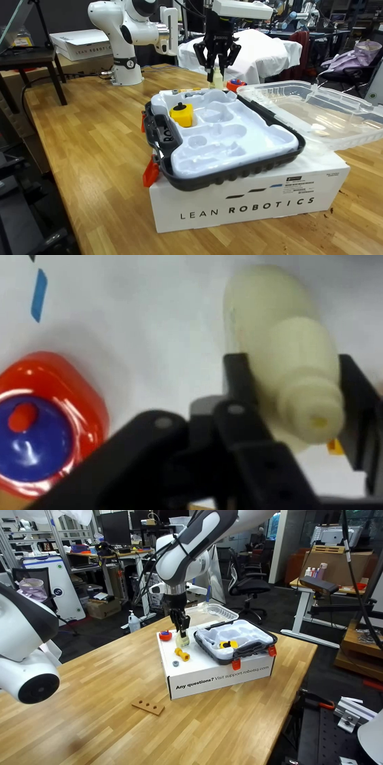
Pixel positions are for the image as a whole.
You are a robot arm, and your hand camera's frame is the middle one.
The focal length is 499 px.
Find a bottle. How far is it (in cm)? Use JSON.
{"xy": [279, 340], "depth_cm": 15.3}
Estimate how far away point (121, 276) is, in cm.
20.6
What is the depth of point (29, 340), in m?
0.211
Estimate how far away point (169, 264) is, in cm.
20.6
